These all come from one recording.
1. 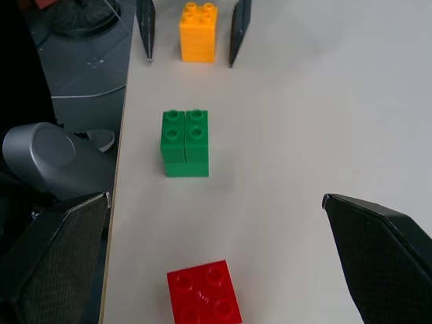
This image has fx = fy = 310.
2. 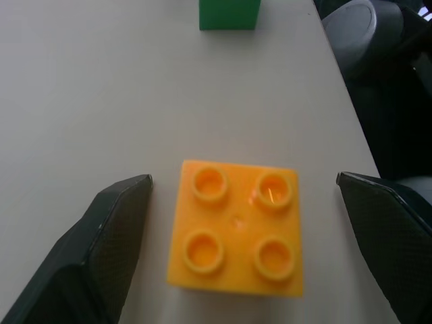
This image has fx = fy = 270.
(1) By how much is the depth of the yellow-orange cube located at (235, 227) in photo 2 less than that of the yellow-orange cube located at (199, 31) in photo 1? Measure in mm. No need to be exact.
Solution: 188 millimeters
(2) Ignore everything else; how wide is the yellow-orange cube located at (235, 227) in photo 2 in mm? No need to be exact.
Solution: approx. 34 millimeters
